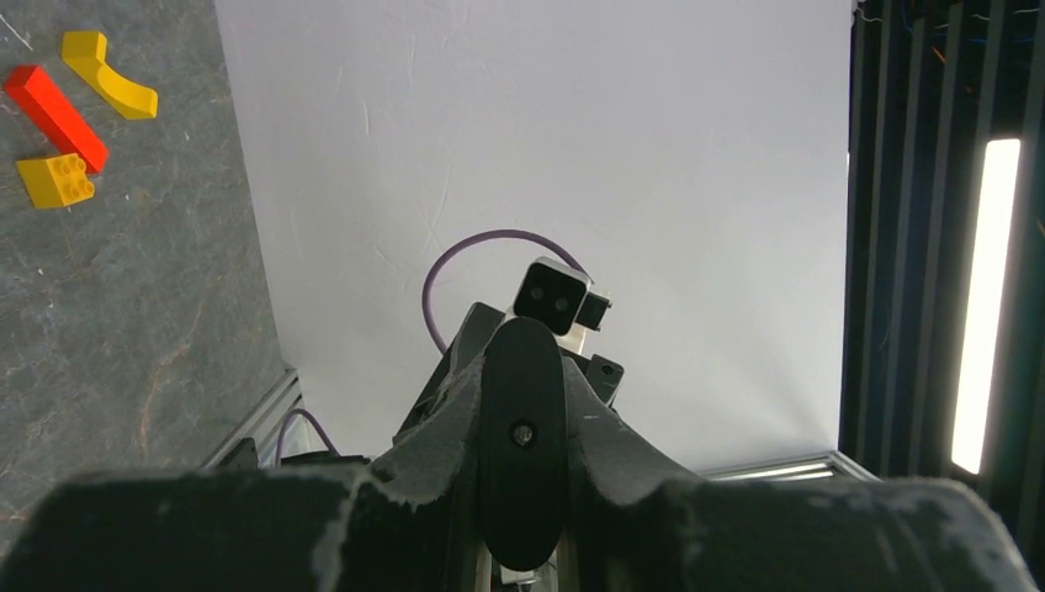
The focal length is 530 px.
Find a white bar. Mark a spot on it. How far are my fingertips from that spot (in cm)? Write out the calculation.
Where the fingertips would meet: at (524, 364), depth ≈ 14.9 cm
White bar: at (1003, 148), depth ≈ 168.4 cm
Forward = object depth - fingertip depth = 168.4 - 14.9 = 153.5 cm
Right of the fingertips ≈ 151.3 cm
Down from the fingertips ≈ -49.5 cm
Distance = √(forward² + right² + down²) = √(153.5² + 151.3² + (-49.5)²) = 221.1 cm
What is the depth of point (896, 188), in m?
2.115
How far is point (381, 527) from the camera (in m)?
0.041
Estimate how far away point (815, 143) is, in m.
0.846
